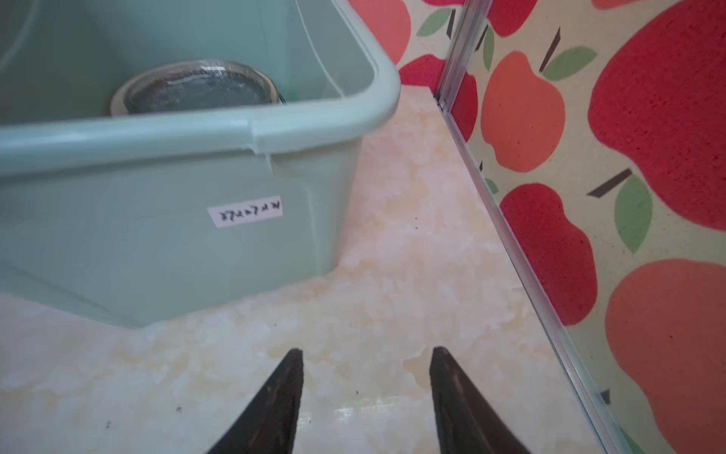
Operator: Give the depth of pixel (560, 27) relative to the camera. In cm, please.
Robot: around 31.3 cm
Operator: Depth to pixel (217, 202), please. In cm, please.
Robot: around 13.3 cm
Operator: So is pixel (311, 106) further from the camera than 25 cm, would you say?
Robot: no
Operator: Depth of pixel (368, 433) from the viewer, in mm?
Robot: around 200 mm
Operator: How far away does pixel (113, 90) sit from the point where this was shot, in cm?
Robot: around 28.9 cm
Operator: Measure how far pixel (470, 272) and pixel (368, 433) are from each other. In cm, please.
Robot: around 18.1 cm
